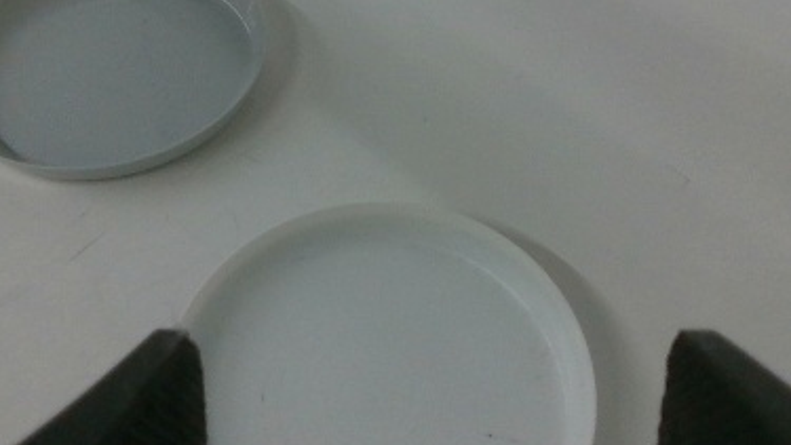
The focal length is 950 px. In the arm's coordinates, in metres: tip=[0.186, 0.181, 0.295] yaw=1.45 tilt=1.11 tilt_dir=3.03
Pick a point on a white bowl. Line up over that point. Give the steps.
White bowl: at (391, 361)
Where the gripper would land: below the picture
Offset right in the picture ≈ -0.011 m
Offset up in the picture ≈ 0.168 m
Picture right, in the arm's axes = (cos(yaw), sin(yaw)) = (cos(1.45), sin(1.45)) = (0.121, 0.993)
Picture up, in the arm's axes = (-sin(yaw), cos(yaw)) = (-0.993, 0.121)
Move = offset right × picture right + offset up × picture up = -0.011 × (0.121, 0.993) + 0.168 × (-0.993, 0.121) = (-0.168, 0.009) m
New position = tip + move = (0.186, 0.181) + (-0.168, 0.009) = (0.018, 0.190) m
Length of the move = √((-0.168)² + 0.009²) = 0.168 m
Lined up before the move (within 0.02 m)? 0.168 ≥ 0.02, so no
